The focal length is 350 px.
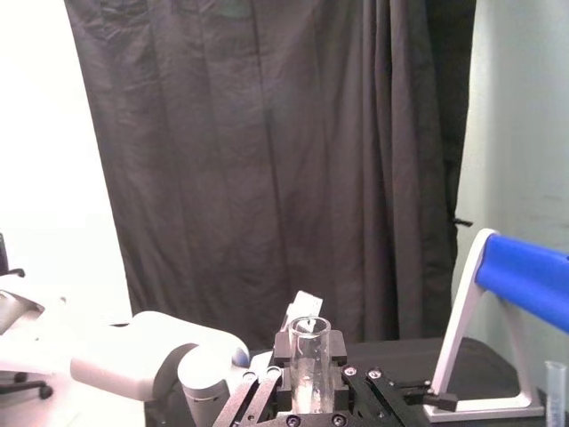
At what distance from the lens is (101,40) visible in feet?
4.080

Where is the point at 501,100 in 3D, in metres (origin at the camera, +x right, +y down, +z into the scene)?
(0.621, -0.344, 1.008)

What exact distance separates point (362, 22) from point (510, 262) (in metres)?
0.863

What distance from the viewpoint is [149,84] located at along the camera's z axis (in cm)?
123.6

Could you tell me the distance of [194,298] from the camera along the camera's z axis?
1324mm

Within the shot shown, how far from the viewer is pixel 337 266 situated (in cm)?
118.0

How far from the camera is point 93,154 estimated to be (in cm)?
158.1

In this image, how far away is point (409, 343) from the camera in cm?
71.7

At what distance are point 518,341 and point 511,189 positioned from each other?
0.657 meters

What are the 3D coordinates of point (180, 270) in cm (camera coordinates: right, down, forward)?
(-40.3, 19.5, 131.8)

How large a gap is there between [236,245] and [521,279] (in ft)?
3.227

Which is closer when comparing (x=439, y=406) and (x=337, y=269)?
(x=439, y=406)

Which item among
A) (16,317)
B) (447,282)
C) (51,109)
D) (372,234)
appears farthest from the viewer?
(51,109)

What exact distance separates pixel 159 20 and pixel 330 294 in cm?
111.3

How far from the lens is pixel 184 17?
117.8 cm

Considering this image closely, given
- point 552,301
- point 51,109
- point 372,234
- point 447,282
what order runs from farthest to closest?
point 51,109, point 372,234, point 447,282, point 552,301

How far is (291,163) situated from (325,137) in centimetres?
14.4

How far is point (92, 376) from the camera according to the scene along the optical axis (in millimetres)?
406

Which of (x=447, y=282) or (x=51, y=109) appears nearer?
(x=447, y=282)

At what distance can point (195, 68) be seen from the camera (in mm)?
1198

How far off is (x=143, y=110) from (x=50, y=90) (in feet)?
2.082

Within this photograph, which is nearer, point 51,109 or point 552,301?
point 552,301

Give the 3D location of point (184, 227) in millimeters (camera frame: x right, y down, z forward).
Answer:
(-381, 30, 1290)
